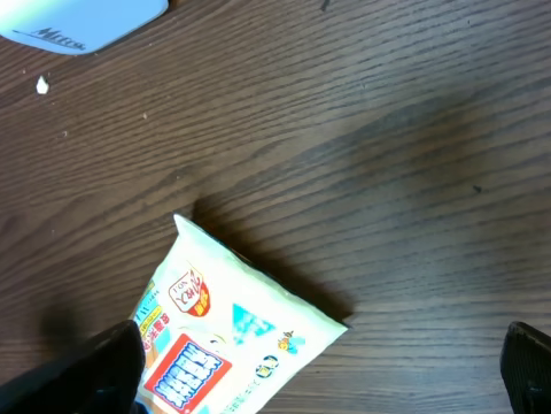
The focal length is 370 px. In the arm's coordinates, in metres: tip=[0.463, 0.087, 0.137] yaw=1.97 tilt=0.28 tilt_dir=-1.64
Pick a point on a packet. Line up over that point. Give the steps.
Packet: pixel (233, 334)
Where the gripper would land: (380, 194)
Gap right in the picture ≈ -0.092 m
Gap up in the picture ≈ -0.098 m
Picture right, in the arm's axes = (cos(yaw), sin(yaw)) = (cos(1.97), sin(1.97)) = (-0.389, 0.921)
Picture up, in the arm's axes = (-sin(yaw), cos(yaw)) = (-0.921, -0.389)
Move = gap right * picture right + gap up * picture up = -0.092 * (-0.389, 0.921) + (-0.098) * (-0.921, -0.389) = (0.126, -0.047) m
Goal = tip + move = (0.463, 0.087) + (0.126, -0.047) = (0.589, 0.040) m
Length of the move = sqrt(0.126^2 + (-0.047)^2) = 0.134 m
Lined up to begin with (within 0.02 m)? 0.134 >= 0.02, so no
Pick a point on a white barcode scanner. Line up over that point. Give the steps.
White barcode scanner: pixel (62, 27)
Where the gripper would land: (380, 194)
Gap right in the picture ≈ -0.184 m
Gap up in the picture ≈ 0.096 m
Picture right, in the arm's axes = (cos(yaw), sin(yaw)) = (cos(1.97), sin(1.97)) = (-0.389, 0.921)
Picture up, in the arm's axes = (-sin(yaw), cos(yaw)) = (-0.921, -0.389)
Move = gap right * picture right + gap up * picture up = -0.184 * (-0.389, 0.921) + 0.096 * (-0.921, -0.389) = (-0.017, -0.207) m
Goal = tip + move = (0.463, 0.087) + (-0.017, -0.207) = (0.446, -0.120) m
Length of the move = sqrt((-0.017)^2 + (-0.207)^2) = 0.208 m
Lined up to begin with (within 0.02 m)? 0.208 >= 0.02, so no
